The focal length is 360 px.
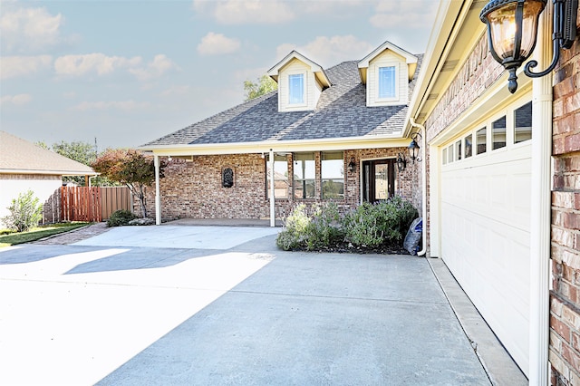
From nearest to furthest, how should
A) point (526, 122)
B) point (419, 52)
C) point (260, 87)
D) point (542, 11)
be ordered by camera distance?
point (542, 11), point (526, 122), point (419, 52), point (260, 87)

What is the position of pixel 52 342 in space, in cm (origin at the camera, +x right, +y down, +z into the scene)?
(-241, 151, 370)

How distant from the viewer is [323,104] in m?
14.0

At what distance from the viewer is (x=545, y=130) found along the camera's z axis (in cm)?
194

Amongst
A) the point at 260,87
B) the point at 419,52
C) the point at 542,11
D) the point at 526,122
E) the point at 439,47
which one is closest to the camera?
the point at 542,11

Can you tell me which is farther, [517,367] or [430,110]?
[430,110]

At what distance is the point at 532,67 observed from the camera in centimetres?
192

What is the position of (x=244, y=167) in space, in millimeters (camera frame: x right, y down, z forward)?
(-1830, -1033, 14578)

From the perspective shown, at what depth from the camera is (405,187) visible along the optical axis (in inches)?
480

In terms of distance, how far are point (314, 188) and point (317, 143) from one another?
2428 mm

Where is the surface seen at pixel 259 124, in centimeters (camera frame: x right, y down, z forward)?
(-113, -255, 1357)

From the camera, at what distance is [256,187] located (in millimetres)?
14477

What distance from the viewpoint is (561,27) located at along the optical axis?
1.68 m

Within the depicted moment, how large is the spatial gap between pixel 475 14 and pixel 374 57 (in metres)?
11.0

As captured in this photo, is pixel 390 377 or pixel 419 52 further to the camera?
pixel 419 52

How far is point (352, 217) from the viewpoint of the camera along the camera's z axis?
8.95 meters

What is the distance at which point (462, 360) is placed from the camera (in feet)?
10.4

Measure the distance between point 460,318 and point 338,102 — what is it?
36.2 ft

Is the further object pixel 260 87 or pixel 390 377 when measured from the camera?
pixel 260 87

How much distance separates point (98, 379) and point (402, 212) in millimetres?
7199

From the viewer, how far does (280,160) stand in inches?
557

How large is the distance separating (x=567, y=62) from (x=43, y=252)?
10.3 metres

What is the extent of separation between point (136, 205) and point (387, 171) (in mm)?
10495
